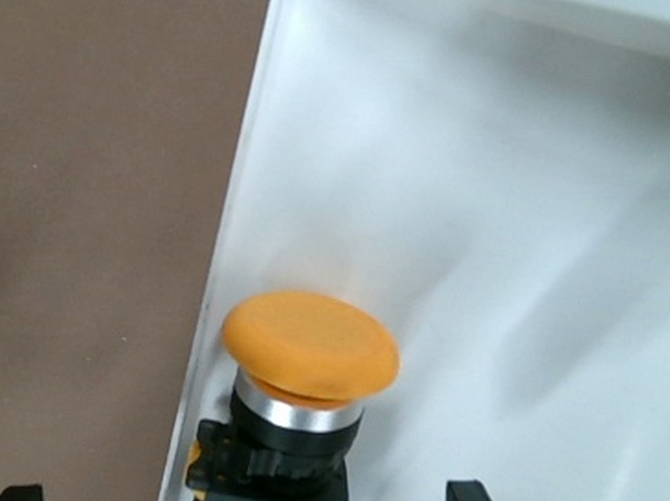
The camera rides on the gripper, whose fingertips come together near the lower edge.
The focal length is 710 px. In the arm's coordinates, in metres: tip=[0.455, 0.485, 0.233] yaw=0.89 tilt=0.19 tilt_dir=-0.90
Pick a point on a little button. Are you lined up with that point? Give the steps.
Little button: at (285, 456)
Where the gripper would land: (246, 498)
Error right in the picture ≈ 0.010 m
Error up in the picture ≈ 0.017 m
Picture right, in the arm's axes = (cos(yaw), sin(yaw)) = (cos(0.89), sin(0.89)) = (0.629, 0.777)
Picture up, in the arm's axes = (-sin(yaw), cos(yaw)) = (-0.777, 0.629)
Move = error right * picture right + error up * picture up = 0.010 * (0.629, 0.777) + 0.017 * (-0.777, 0.629) = (-0.007, 0.018) m
Target = tip + move = (0.455, 0.485) + (-0.007, 0.018) = (0.448, 0.503) m
Distance to move = sqrt((-0.007)^2 + 0.018^2) = 0.019 m
Lined up (within 0.02 m)? 0.019 < 0.02, so yes
